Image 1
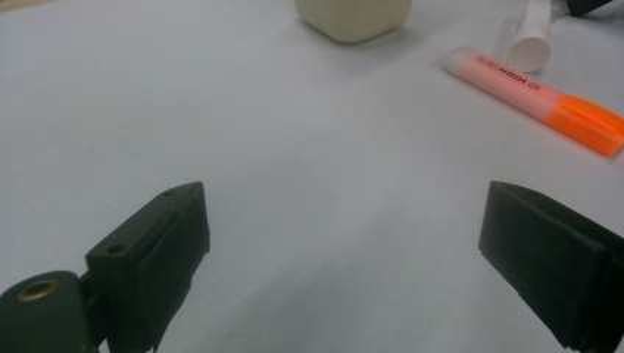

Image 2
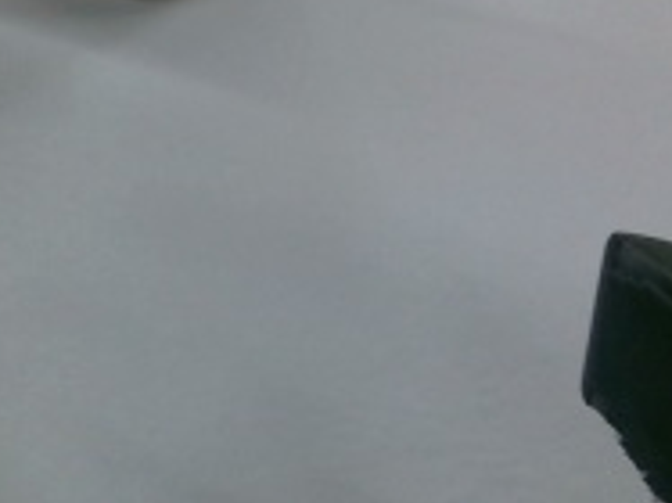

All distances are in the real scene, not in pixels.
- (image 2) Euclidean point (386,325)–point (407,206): 1.4 inches.
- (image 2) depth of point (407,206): 7.3 inches.
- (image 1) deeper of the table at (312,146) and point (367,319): The table at (312,146).
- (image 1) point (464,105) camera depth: 8.5 inches.
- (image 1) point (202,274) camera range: 5.5 inches.
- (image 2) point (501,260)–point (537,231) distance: 0.5 inches.
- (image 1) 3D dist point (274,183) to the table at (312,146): 1.4 inches.
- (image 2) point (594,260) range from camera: 7.1 inches.
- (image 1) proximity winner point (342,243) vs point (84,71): Point (342,243).
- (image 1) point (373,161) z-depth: 7.2 inches.
